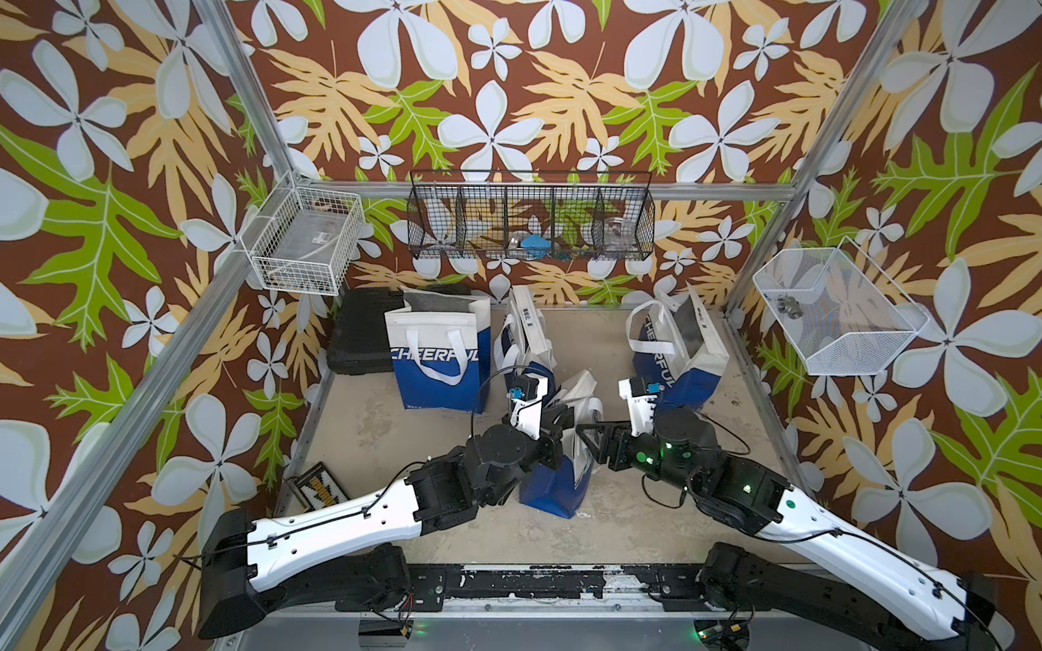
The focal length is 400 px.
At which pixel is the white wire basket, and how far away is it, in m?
(304, 248), 0.858 m
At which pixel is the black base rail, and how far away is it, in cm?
(429, 587), 75.6 cm
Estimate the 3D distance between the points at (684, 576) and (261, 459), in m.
0.899
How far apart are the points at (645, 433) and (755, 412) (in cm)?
56.6
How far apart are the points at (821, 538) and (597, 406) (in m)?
0.380
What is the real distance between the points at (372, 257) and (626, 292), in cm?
75.8
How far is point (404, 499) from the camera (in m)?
0.492
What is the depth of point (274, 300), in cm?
89.6
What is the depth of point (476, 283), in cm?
120.2
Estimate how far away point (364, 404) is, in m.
1.019
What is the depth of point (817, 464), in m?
0.911
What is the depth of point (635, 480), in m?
0.898
